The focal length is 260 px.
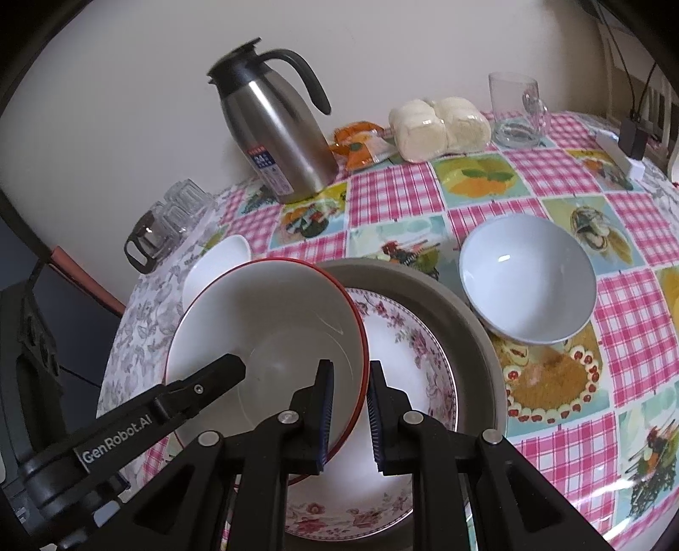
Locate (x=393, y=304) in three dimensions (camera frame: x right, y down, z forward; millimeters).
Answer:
(33, 4, 173)

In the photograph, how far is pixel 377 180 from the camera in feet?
1.14

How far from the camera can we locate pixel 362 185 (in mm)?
356

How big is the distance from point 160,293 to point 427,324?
0.53 meters

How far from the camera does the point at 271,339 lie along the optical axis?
168 mm

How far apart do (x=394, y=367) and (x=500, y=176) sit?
0.930 ft

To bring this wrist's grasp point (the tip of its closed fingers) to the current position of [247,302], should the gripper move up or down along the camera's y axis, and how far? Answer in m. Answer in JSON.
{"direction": "up", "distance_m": 0.034}

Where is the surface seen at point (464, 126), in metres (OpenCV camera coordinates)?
(0.166, -0.238, 0.275)

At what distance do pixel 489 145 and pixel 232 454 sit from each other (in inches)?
18.18

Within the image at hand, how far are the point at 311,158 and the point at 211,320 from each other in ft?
1.02

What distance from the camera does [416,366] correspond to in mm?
164

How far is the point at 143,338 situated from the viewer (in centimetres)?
39.4

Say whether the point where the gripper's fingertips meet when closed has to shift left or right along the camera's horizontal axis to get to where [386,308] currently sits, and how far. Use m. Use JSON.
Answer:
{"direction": "right", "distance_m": 0.028}

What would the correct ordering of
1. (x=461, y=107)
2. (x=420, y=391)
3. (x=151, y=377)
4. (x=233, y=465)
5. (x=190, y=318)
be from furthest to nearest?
(x=151, y=377) → (x=461, y=107) → (x=420, y=391) → (x=190, y=318) → (x=233, y=465)

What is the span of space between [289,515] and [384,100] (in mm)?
623

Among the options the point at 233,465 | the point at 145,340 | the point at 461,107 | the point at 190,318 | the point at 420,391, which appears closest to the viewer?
the point at 233,465

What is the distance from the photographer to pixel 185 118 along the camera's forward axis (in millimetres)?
418

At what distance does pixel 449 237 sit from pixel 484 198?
0.08m

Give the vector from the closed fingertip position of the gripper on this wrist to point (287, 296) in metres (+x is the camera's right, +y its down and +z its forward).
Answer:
(-0.034, -0.038, 0.019)

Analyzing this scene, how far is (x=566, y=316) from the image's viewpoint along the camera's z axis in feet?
0.47

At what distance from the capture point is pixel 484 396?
12.1cm

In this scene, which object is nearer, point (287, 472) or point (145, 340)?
point (287, 472)

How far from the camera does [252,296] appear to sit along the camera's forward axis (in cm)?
15.0

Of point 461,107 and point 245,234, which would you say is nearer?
point 461,107

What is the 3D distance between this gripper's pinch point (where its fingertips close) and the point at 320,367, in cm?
2.2

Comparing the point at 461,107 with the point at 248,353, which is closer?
the point at 248,353

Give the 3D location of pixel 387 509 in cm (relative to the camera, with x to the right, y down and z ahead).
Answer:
(2.5, 12.3, 11.3)
